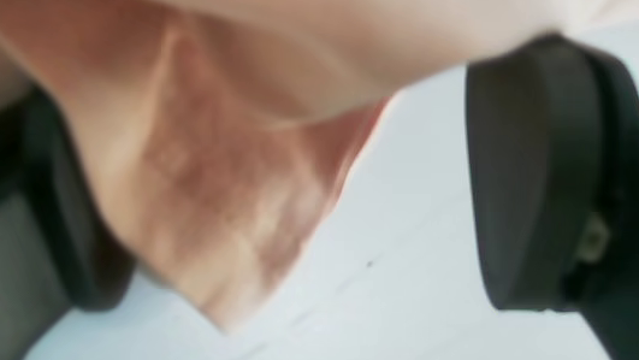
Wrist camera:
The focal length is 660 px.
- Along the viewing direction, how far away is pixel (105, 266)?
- The estimated depth of pixel (105, 266) from the camera is 91 millimeters.
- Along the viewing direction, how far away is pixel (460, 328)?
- The estimated depth of pixel (460, 328) from the camera is 145 millimeters.
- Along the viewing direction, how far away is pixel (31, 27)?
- The estimated depth of pixel (31, 27) from the camera is 82 millimeters.
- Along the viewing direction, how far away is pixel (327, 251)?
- The estimated depth of pixel (327, 251) from the camera is 128 millimeters.
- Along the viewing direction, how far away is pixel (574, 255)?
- The estimated depth of pixel (574, 255) from the camera is 86 millimeters.
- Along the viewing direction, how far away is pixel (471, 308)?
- The estimated depth of pixel (471, 308) from the camera is 146 millimeters.
